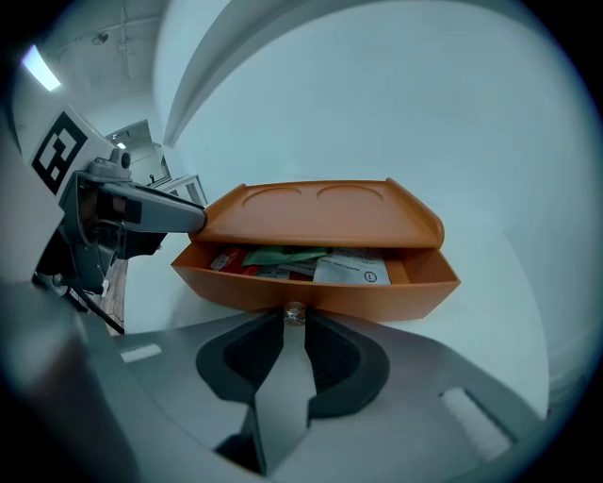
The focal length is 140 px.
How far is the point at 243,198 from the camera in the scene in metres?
0.198

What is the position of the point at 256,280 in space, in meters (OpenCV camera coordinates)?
(-0.032, 0.032, 0.102)

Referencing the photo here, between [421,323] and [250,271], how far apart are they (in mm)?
177

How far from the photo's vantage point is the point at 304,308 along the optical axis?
0.107 meters

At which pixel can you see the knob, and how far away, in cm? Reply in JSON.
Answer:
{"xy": [294, 314], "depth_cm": 10.3}

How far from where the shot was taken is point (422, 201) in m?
0.312

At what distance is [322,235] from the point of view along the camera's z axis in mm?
111

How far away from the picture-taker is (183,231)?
113 mm

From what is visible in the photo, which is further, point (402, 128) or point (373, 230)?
point (402, 128)

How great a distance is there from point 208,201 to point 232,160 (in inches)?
43.92

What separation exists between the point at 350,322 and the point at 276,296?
5.9 centimetres

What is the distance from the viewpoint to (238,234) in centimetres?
12.5

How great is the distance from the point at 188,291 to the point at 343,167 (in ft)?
1.613

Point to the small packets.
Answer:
[350,273]

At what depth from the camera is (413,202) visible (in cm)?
12.5

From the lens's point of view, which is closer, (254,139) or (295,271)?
(295,271)

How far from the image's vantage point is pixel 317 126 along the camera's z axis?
39.7 centimetres

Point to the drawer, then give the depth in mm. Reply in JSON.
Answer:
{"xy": [310, 294], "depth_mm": 101}

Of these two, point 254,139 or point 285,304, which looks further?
point 254,139

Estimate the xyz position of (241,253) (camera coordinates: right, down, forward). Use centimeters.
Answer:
(-6.4, 1.7, 15.3)
